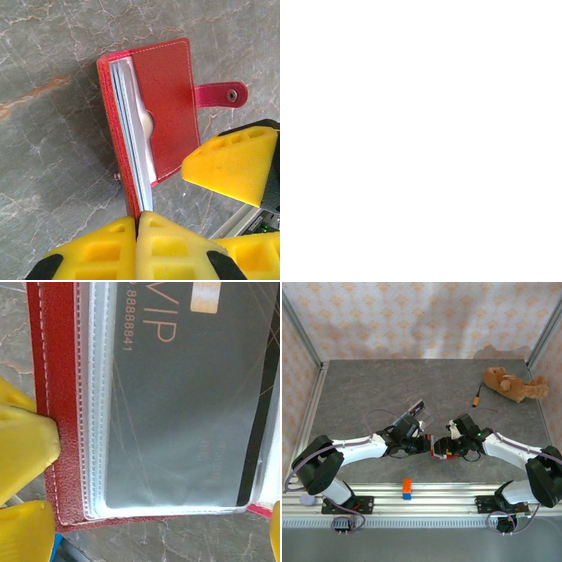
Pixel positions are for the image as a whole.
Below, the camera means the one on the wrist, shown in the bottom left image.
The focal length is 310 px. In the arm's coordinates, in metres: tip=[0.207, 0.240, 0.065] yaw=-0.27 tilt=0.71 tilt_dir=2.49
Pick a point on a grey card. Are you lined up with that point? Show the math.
Grey card: at (182, 377)
Spot straight below the gripper: (194, 493)
Offset right in the image ≈ -0.002 m
Offset up in the image ≈ 0.041 m
Image right, in the arm's axes = (cos(yaw), sin(yaw)) = (cos(-0.27), sin(-0.27)) = (0.964, -0.267)
Image up, in the arm's axes = (-sin(yaw), cos(yaw)) = (0.267, 0.964)
Move = offset right * image right + offset up * image up = -0.002 * (0.964, -0.267) + 0.041 * (0.267, 0.964) = (0.009, 0.040) m
Goal = tip + move = (0.207, 0.240) + (0.009, 0.040) = (0.216, 0.280) m
Length of the move = sqrt(0.009^2 + 0.040^2) = 0.041 m
Lined up (within 0.02 m)? 0.041 >= 0.02, so no
